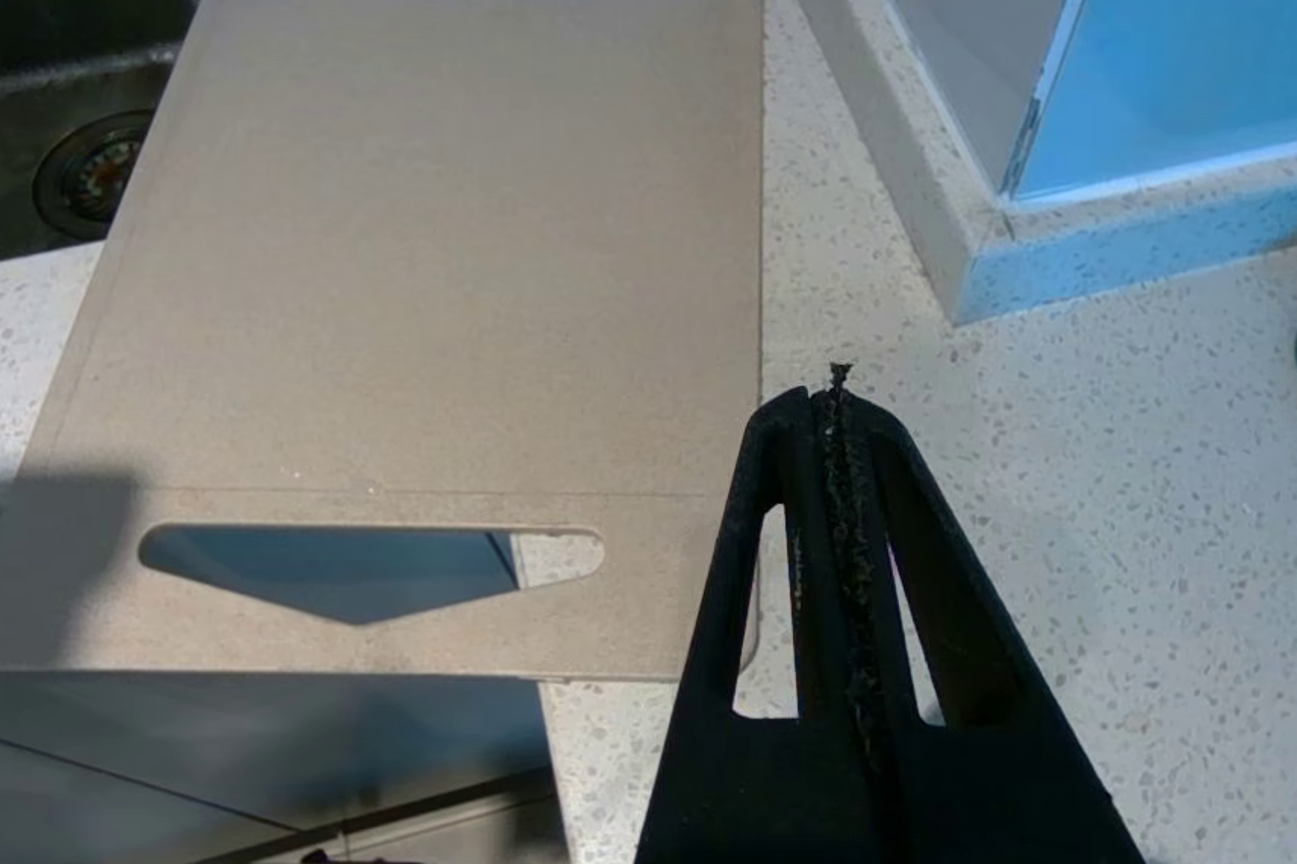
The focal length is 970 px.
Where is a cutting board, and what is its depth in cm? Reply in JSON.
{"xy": [424, 288], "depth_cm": 36.0}
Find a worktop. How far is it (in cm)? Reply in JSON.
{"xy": [1122, 589], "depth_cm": 30.5}
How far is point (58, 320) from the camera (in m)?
0.361
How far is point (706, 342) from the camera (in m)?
0.347
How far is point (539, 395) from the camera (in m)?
0.338
